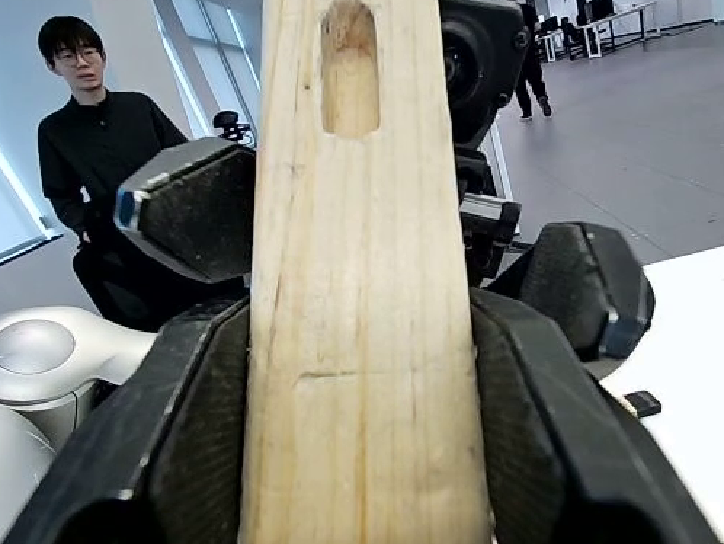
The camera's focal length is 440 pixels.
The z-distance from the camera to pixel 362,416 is 2.9 inches.
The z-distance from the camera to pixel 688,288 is 22.1 inches.
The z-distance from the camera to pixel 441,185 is 3.5 inches.
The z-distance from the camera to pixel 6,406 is 10.5 inches.
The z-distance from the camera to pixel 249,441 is 3.0 inches.
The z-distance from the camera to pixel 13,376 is 10.8 inches.
